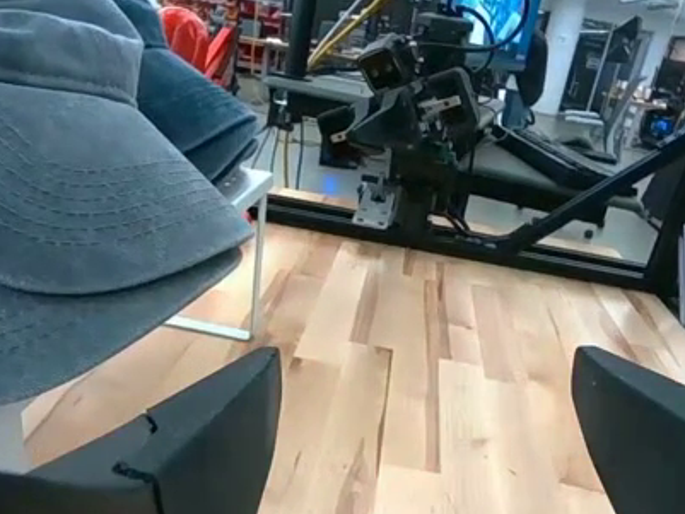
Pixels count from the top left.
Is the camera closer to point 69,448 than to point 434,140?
Yes
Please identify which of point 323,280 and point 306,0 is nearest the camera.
point 323,280
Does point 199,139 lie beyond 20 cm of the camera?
Yes
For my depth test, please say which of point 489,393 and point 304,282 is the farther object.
point 304,282
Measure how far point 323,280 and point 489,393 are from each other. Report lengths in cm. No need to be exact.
20
